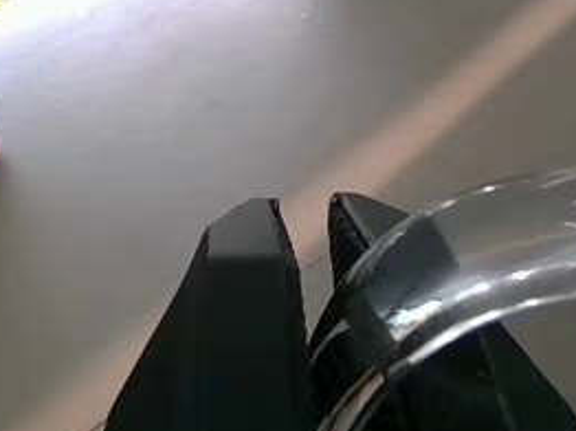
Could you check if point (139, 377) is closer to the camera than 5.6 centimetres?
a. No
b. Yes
a
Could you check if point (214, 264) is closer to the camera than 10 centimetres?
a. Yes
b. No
a
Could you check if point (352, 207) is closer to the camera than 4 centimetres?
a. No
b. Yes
a
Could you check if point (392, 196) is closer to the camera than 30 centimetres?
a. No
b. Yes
b
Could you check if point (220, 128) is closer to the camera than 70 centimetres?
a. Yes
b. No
a
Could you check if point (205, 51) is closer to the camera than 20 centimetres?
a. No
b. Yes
a
